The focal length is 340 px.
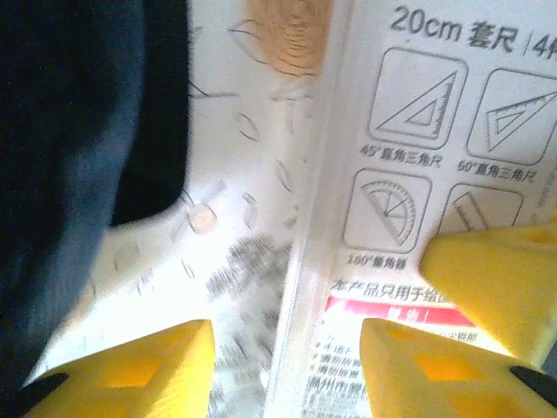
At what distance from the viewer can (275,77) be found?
11.5 centimetres

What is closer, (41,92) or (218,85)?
(41,92)

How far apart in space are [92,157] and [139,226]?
0.084 feet

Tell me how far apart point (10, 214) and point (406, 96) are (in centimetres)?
10.4

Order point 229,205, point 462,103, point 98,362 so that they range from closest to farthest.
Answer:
point 98,362
point 462,103
point 229,205

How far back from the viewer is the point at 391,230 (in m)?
0.106

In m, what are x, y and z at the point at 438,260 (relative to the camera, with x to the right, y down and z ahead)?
(0.049, 0.016, 0.105)

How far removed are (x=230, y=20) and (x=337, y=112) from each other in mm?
42

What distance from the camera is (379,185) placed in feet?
0.333

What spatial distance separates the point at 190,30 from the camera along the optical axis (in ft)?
0.308

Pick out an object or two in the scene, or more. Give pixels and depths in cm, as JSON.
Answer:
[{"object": "white printed card", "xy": [418, 131], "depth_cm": 9.7}]

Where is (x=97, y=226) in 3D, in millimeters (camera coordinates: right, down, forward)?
(-50, 5, 91)

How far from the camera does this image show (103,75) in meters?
0.082

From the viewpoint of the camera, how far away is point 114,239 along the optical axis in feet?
0.321

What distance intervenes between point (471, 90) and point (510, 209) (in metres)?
0.039

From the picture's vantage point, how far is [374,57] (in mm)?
91

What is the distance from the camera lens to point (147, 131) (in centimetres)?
9.3

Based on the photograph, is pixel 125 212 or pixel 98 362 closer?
pixel 98 362
